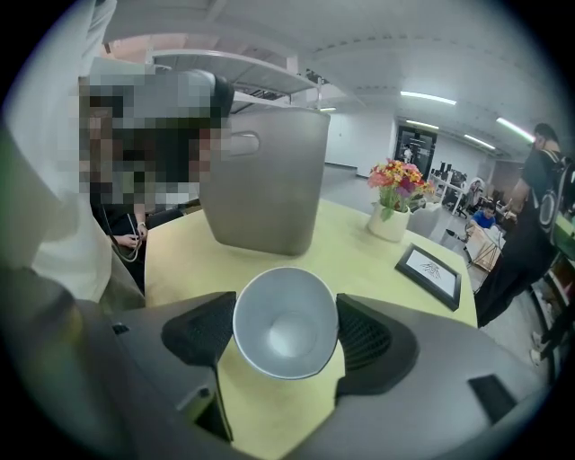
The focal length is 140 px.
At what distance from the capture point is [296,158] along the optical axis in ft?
0.483

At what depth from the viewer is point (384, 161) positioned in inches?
164.94

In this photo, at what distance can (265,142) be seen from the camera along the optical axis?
14.4 centimetres

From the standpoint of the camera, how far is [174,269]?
0.224 m

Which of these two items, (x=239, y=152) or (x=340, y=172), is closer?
(x=239, y=152)

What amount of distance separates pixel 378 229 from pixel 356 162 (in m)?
6.074

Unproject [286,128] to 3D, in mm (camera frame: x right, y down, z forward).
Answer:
(2, -111, 130)

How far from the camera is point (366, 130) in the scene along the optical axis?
13.317 feet

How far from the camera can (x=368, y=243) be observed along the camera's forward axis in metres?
0.287

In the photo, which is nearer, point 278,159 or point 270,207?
point 278,159

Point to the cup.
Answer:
[286,322]

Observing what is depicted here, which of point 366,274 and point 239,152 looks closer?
point 239,152

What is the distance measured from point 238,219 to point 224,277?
0.347 ft

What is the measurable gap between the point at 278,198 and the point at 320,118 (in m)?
0.115

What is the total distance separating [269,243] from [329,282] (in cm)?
12.6

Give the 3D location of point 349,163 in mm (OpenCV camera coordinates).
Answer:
(2863, -2732, 5163)

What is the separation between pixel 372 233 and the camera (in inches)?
12.75

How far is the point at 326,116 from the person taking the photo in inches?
5.27
